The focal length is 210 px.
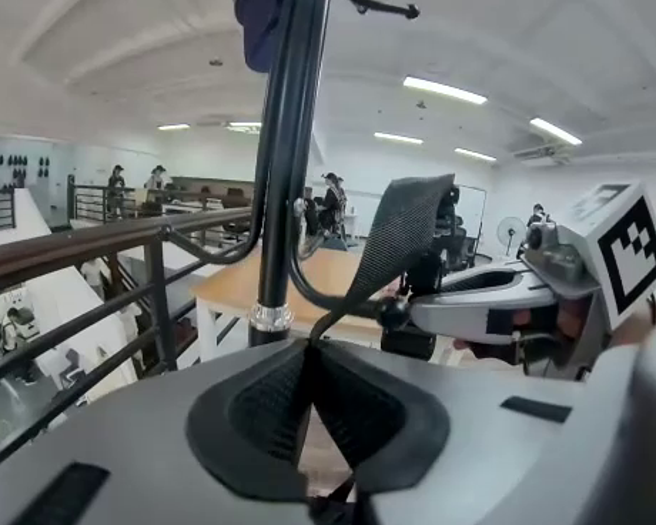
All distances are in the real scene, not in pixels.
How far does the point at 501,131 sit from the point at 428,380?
6459 mm

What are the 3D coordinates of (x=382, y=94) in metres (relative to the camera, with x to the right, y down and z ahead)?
(1.163, -3.296, 3.477)

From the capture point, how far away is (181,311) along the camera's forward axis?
0.829 metres

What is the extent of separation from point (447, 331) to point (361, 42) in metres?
3.786

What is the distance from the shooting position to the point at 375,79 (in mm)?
3010

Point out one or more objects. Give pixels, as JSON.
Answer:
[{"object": "woven black bag strap", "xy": [407, 224]}]

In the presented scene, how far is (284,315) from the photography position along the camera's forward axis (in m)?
0.217

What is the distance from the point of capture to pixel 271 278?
0.199 meters

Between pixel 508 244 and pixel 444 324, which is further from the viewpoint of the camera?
pixel 508 244

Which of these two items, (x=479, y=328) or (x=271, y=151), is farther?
(x=271, y=151)

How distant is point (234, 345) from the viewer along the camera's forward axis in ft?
4.326

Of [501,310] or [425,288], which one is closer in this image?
[501,310]

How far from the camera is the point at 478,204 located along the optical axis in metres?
3.453

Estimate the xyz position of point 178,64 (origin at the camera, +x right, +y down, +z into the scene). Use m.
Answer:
(-2.565, -3.374, 2.272)

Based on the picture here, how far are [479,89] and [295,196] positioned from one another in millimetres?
4728

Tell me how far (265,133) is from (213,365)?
17.7cm

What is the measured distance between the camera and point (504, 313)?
0.369 feet

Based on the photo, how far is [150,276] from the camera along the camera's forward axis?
58.5 cm
